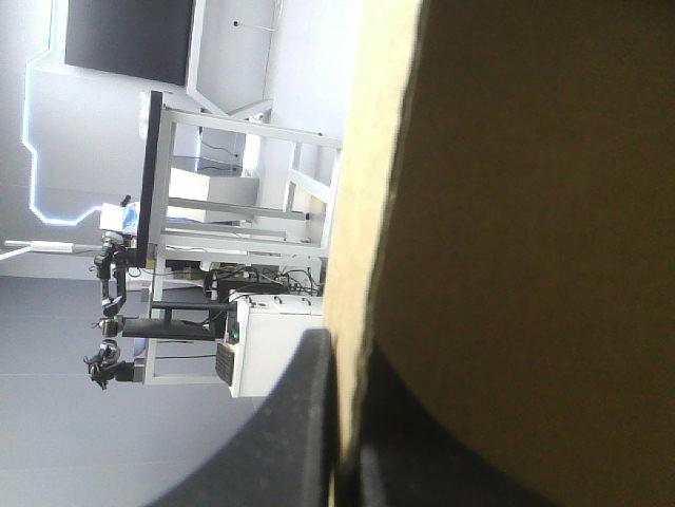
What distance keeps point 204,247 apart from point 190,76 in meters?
2.255

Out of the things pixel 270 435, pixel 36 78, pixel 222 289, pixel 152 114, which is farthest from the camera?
pixel 36 78

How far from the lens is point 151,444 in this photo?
132.70 inches

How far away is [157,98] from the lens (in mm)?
2046

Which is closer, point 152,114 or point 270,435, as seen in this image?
point 270,435

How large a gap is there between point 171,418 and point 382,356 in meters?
3.881

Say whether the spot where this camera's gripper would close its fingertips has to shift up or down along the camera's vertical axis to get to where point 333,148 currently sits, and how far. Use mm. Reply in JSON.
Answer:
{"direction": "up", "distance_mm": 502}

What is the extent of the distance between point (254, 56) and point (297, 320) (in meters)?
2.759

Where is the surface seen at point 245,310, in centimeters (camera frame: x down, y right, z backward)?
(40.4, -43.0, -255.1)

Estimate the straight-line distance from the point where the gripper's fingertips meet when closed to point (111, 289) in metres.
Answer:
2.613

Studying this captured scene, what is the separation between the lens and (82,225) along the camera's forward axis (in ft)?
14.891

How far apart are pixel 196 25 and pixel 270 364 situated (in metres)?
3.000

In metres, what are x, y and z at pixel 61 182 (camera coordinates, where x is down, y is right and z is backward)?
(-0.383, -2.300, -4.459)

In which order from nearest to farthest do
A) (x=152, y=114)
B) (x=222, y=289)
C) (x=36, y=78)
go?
1. (x=152, y=114)
2. (x=222, y=289)
3. (x=36, y=78)

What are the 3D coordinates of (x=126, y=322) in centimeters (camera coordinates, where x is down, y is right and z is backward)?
(45.9, -99.7, -252.5)

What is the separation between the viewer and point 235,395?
8.343 feet

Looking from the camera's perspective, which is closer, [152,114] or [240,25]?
[152,114]

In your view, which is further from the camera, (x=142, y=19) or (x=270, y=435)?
(x=142, y=19)

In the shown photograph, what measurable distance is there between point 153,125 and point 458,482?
2169mm

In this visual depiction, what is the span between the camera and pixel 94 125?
175.96 inches

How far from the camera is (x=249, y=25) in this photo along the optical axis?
14.602ft

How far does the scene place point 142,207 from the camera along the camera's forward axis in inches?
84.55

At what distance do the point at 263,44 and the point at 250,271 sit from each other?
2232 mm

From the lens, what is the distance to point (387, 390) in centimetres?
8.8

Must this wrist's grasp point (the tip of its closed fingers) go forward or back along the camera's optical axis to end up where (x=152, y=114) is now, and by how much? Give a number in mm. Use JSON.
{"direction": "forward", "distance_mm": 1930}

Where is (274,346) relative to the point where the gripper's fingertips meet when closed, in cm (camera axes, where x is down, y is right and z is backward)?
(55.5, -28.8, -243.9)

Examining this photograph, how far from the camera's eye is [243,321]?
254.1 centimetres
